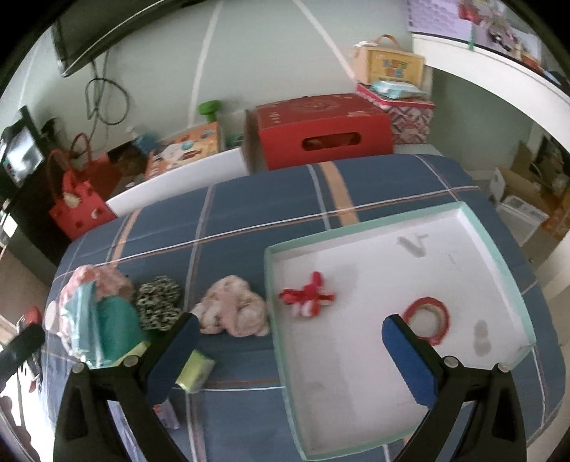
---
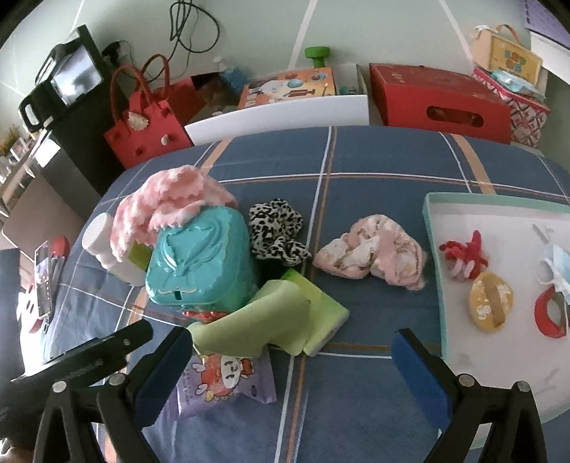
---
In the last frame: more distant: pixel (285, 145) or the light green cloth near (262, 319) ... pixel (285, 145)
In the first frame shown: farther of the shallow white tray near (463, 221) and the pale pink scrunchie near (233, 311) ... the shallow white tray
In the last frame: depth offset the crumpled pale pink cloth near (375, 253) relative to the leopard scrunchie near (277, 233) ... -3.6 centimeters
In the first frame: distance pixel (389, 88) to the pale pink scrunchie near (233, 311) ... 62.5 centimeters
